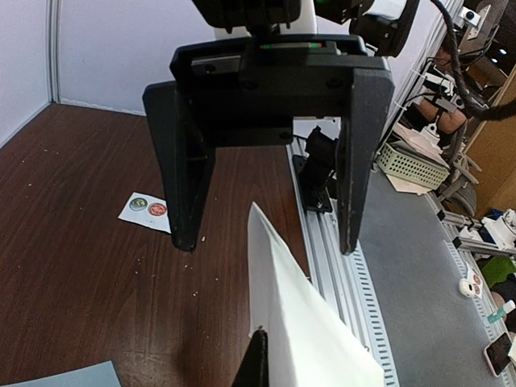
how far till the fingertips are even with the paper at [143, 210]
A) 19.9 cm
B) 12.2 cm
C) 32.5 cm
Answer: C
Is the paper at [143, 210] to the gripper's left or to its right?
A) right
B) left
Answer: B
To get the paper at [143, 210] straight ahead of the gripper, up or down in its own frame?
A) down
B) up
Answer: A
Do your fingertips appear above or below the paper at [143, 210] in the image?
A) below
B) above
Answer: A
